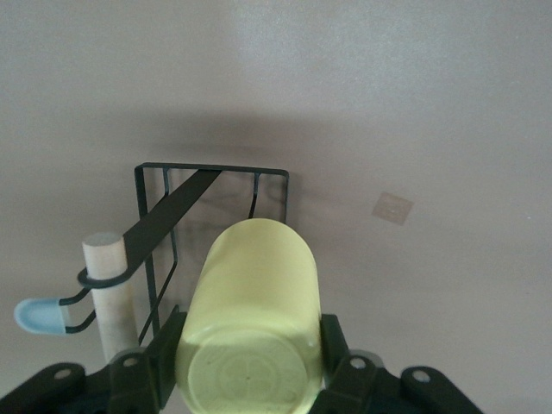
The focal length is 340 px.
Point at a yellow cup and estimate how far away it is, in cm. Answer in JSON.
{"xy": [247, 353], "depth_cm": 12.1}
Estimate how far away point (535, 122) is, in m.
0.258
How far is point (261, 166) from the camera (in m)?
0.285
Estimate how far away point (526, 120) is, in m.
0.257
